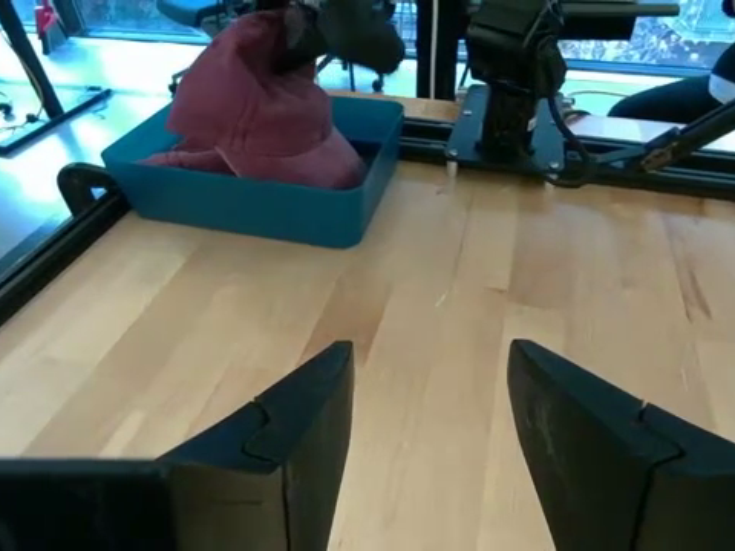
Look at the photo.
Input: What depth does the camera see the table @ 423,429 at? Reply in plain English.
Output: 31.5 centimeters, roughly.
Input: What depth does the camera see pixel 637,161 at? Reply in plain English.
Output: 49.3 centimeters, roughly.
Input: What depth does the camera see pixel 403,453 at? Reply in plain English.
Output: 30.3 centimeters, roughly.
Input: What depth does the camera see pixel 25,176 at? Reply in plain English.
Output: 219.7 centimeters, roughly.
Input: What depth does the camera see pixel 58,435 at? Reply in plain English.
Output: 32.2 centimeters, roughly.
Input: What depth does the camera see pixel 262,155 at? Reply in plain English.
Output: 44.0 centimeters, roughly.
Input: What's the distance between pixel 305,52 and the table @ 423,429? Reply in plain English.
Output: Roughly 30.8 centimeters in a straight line.
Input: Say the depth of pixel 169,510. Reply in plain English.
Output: 3.6 centimeters, roughly.
